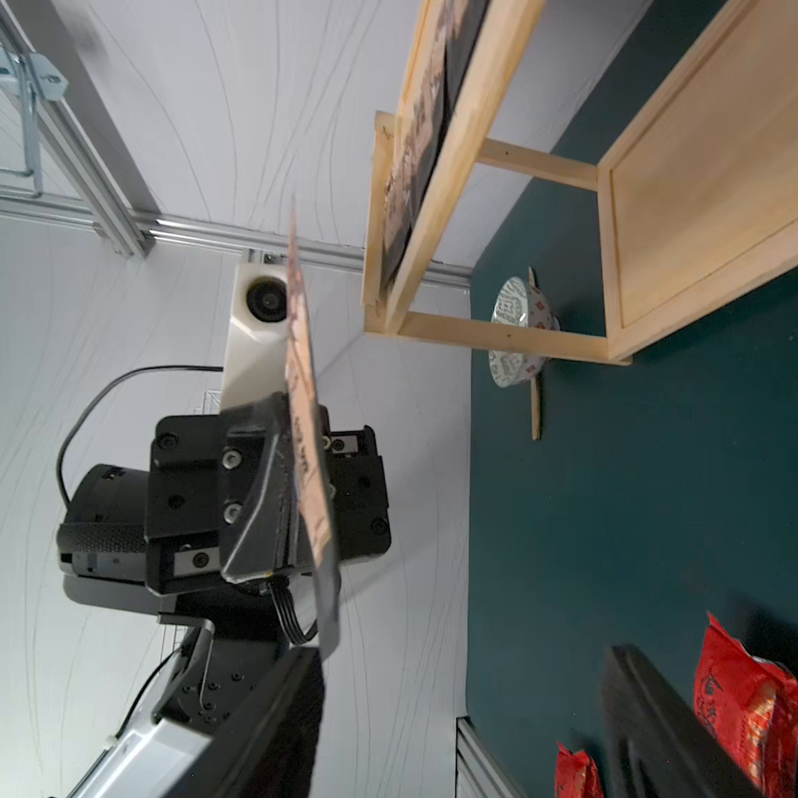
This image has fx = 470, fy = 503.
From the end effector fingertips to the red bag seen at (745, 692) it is 23.7 cm.
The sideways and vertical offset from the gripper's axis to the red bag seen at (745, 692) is 15.6 cm right and 14.9 cm down.
